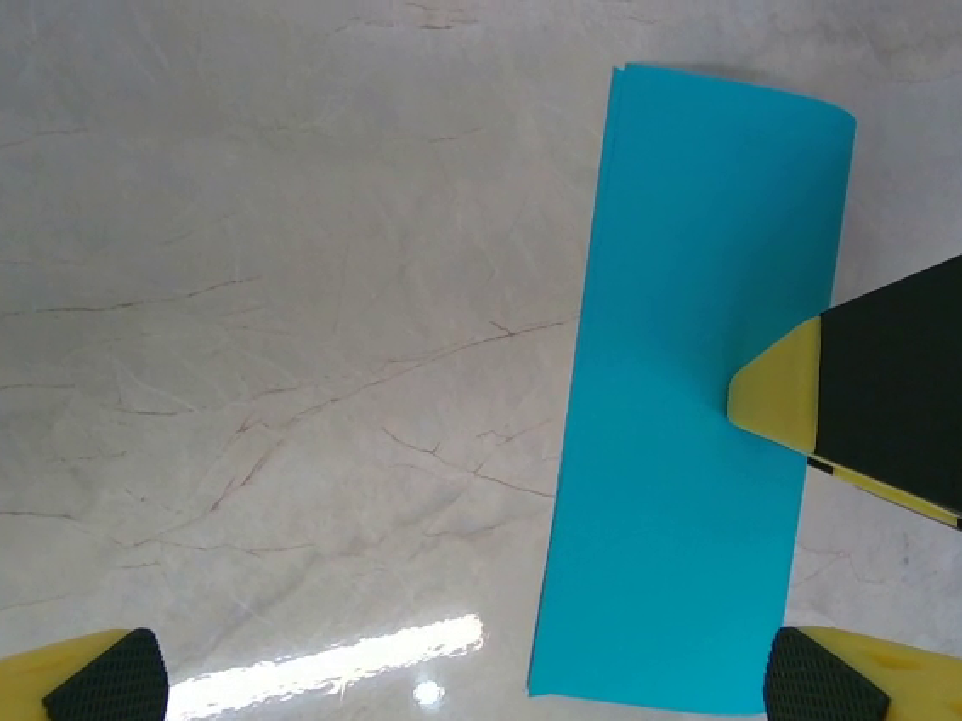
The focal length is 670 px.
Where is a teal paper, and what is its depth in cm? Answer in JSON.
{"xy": [723, 174], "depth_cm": 21.6}
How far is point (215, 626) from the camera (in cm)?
15.3
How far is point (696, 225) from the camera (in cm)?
21.3
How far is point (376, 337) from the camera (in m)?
0.17
